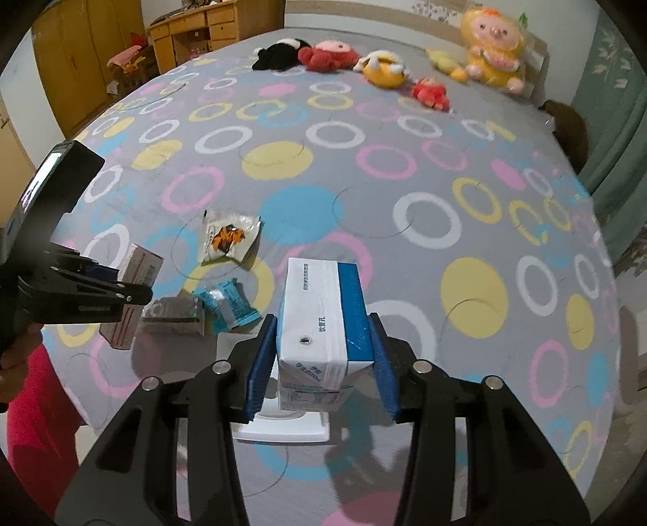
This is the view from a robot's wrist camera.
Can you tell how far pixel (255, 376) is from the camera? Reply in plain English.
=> Looking through the camera, pixel (255, 376) is about 7.5 cm away.
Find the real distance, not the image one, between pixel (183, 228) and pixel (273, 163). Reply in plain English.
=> The distance from pixel (183, 228) to pixel (273, 163) is 17.0 cm.
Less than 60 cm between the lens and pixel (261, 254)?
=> Yes
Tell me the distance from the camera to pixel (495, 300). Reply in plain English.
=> Pixel (495, 300) appears at a camera distance of 26.7 cm.
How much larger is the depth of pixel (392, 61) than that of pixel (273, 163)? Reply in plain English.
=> Subtracting the depth of pixel (273, 163) from that of pixel (392, 61) gives 15.5 cm.
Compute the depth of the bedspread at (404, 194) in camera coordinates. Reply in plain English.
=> The camera depth at the bedspread at (404, 194) is 34.8 cm.
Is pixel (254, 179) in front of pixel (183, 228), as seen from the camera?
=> No
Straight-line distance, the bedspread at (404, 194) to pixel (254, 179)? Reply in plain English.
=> The direct distance between the bedspread at (404, 194) and pixel (254, 179) works out to 22.4 cm.
